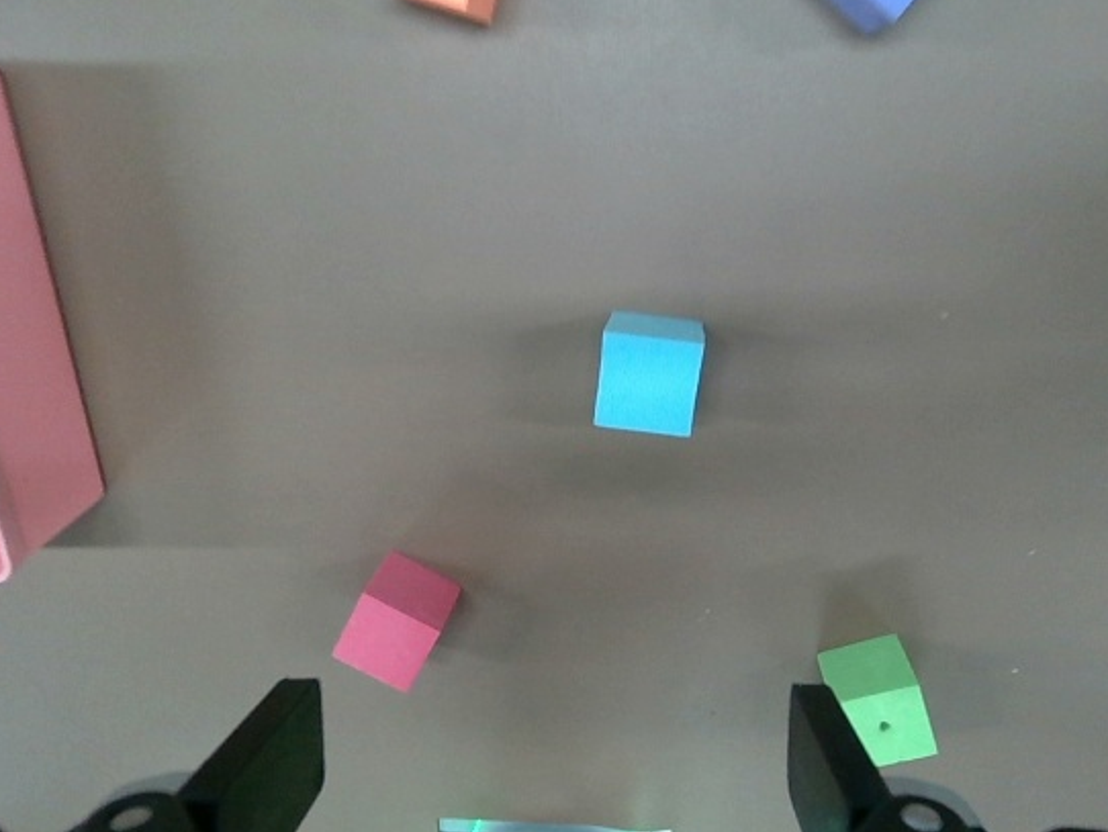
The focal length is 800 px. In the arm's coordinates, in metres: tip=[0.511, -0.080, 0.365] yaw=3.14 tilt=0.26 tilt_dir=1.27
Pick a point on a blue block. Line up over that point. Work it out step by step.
Blue block: pixel (651, 362)
Where the gripper would land: (635, 320)
Error right in the picture: about 0.010 m
Error up in the picture: about -0.019 m
Picture right, in the arm's axes = (cos(yaw), sin(yaw)) = (cos(3.14), sin(3.14)) = (-1.000, 0.002)
Picture up, in the arm's axes = (-sin(yaw), cos(yaw)) = (-0.002, -1.000)
Move = error right * picture right + error up * picture up = 0.010 * (-1.000, 0.002) + (-0.019) * (-0.002, -1.000) = (-0.010, 0.019) m
Goal = tip + move = (0.511, -0.080) + (-0.010, 0.019) = (0.501, -0.061) m
Length of the move = sqrt((-0.010)^2 + 0.019^2) = 0.021 m
Lined up before moving (within 0.02 m)? 0.021 >= 0.02, so no
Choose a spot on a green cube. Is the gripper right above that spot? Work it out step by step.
Green cube: pixel (869, 673)
Where the gripper would land: (635, 320)
Error right in the picture: about 0.160 m
Error up in the picture: about -0.252 m
Picture right, in the arm's axes = (cos(yaw), sin(yaw)) = (cos(3.14), sin(3.14)) = (-1.000, 0.002)
Picture up, in the arm's axes = (-sin(yaw), cos(yaw)) = (-0.002, -1.000)
Move = error right * picture right + error up * picture up = 0.160 * (-1.000, 0.002) + (-0.252) * (-0.002, -1.000) = (-0.159, 0.252) m
Goal = tip + move = (0.511, -0.080) + (-0.159, 0.252) = (0.352, 0.172) m
Length of the move = sqrt((-0.159)^2 + 0.252^2) = 0.298 m
Lined up (within 0.02 m)? 0.298 >= 0.02, so no
